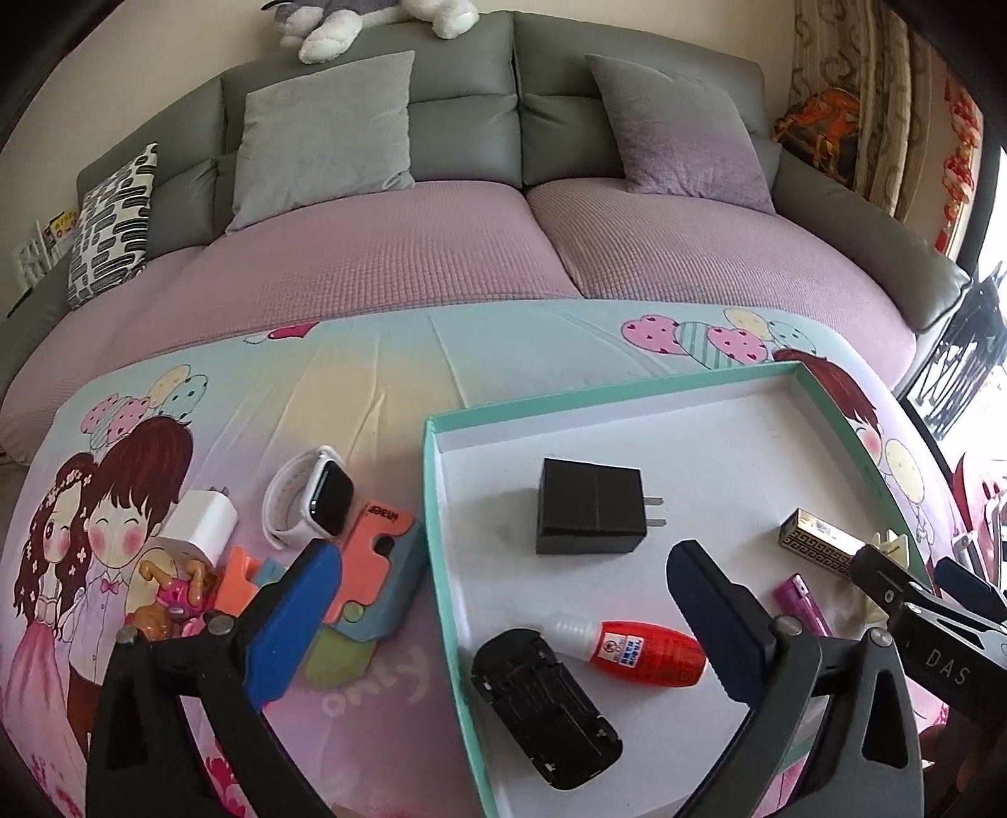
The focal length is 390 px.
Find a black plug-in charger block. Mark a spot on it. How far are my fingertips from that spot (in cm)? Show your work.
Where the fingertips would meet: at (501, 534), depth ≈ 13.1 cm
Black plug-in charger block: at (588, 515), depth ≈ 17.2 cm
Forward = object depth - fingertip depth = 17.2 - 13.1 = 4.1 cm
Right of the fingertips ≈ 4.0 cm
Down from the fingertips ≈ 0.3 cm
Straight-line distance = √(forward² + right² + down²) = √(4.1² + 4.0² + 0.3²) = 5.7 cm
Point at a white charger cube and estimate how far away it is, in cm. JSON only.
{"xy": [201, 522], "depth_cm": 17.0}
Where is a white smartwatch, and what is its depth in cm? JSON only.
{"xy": [308, 496], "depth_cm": 18.1}
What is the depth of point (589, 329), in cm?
31.0
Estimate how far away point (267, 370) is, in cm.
28.7
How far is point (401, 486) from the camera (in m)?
0.220
